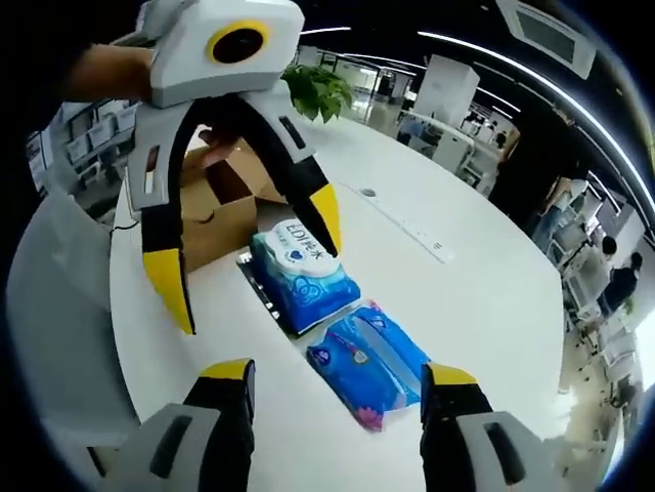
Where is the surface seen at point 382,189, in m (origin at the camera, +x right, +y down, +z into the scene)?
(0.119, -0.201, 0.548)

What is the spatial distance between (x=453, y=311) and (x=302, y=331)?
25.7cm

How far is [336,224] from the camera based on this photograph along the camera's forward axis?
14.5cm

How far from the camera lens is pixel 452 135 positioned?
2308 mm

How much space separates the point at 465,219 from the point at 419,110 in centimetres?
521.8

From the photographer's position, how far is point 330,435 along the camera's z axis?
0.184 meters

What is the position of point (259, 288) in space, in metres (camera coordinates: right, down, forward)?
(-0.109, 0.034, 0.287)

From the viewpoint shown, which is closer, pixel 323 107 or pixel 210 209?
pixel 210 209

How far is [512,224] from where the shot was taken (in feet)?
2.186

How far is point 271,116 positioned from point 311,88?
652mm

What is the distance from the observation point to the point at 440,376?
8.7 centimetres

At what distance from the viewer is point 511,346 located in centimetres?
29.6

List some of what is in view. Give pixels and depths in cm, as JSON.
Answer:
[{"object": "bench", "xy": [481, 309], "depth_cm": 34.5}, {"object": "wipes pack", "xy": [304, 272], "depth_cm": 23.9}]

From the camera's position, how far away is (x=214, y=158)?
124 mm

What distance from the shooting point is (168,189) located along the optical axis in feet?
0.251

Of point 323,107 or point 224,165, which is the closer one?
point 224,165

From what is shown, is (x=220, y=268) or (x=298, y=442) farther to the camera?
(x=220, y=268)

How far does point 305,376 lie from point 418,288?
0.229 meters
